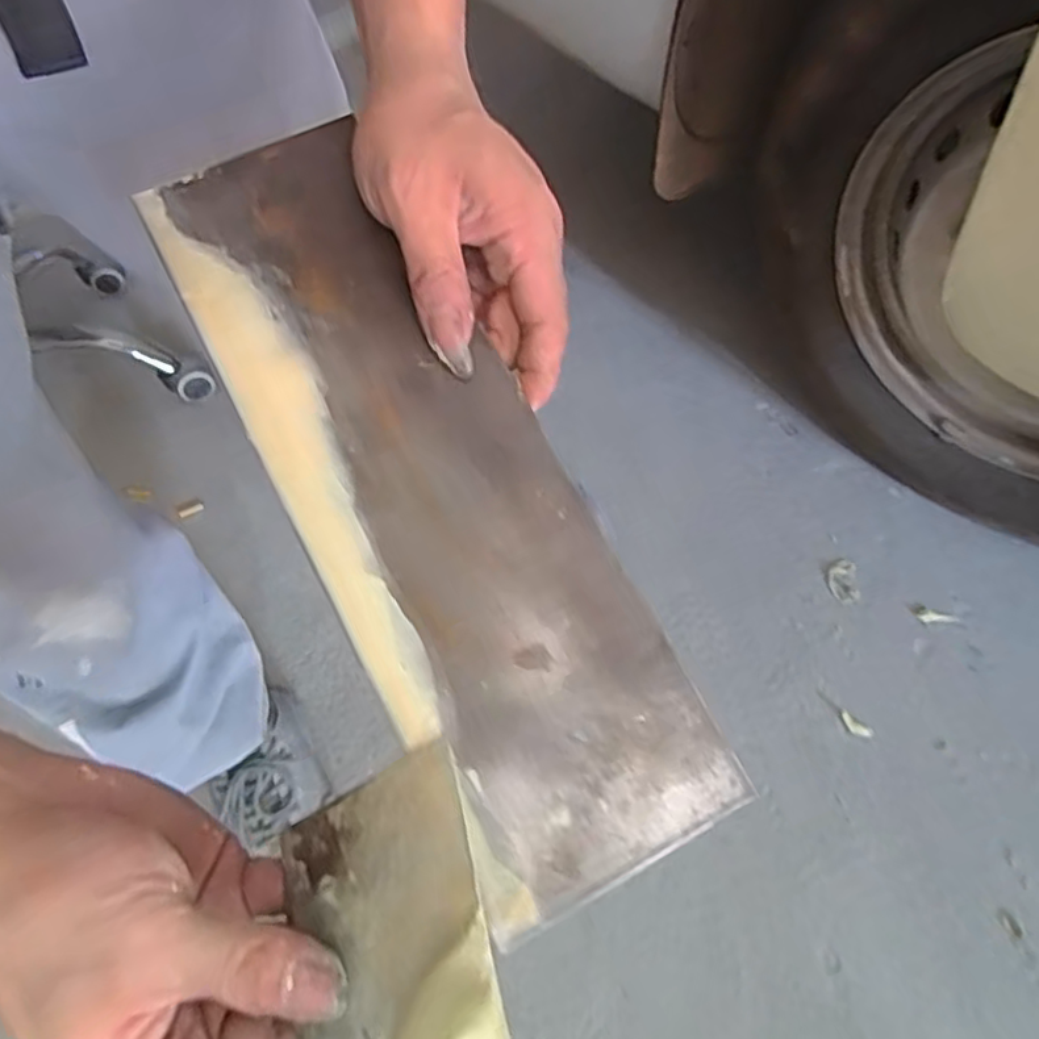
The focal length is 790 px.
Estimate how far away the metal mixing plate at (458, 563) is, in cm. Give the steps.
Endpoints: (269, 143), (632, 874)
True size ~ 30.5 cm
Apparent size = sqrt((632 - 269)**2 + (874 - 143)**2) = 816 px
Distance from the camera = focal length * true size / apparent size = 790 * 30.5 / 816 = 29.5 cm
